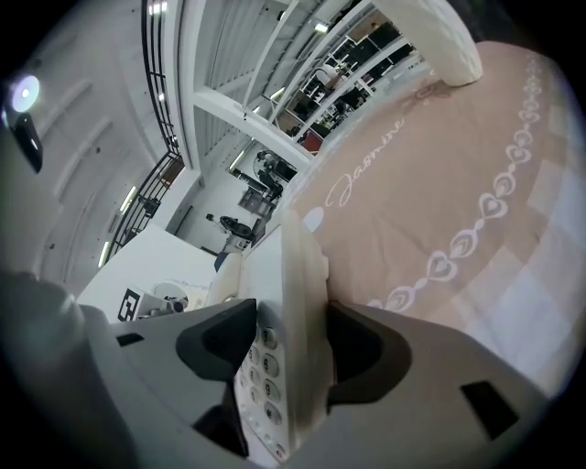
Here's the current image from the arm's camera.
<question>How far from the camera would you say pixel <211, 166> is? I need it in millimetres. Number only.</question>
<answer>4135</answer>
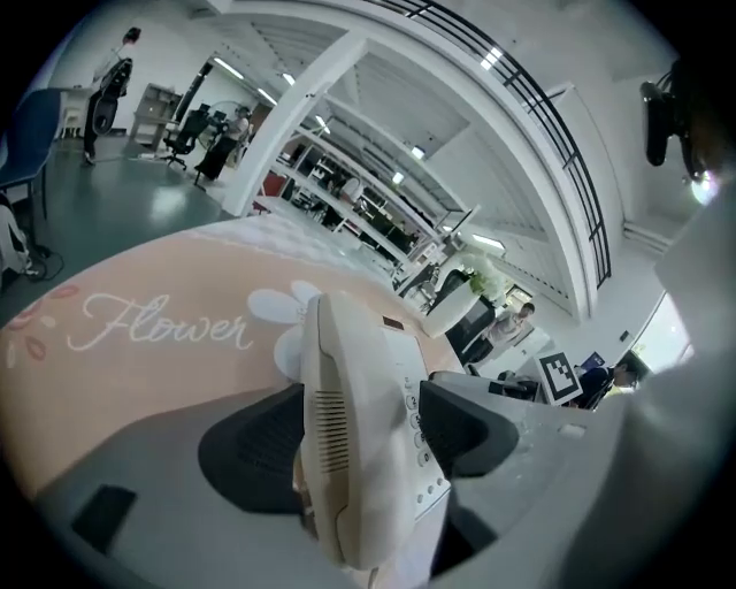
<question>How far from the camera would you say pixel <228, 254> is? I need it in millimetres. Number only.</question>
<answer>206</answer>
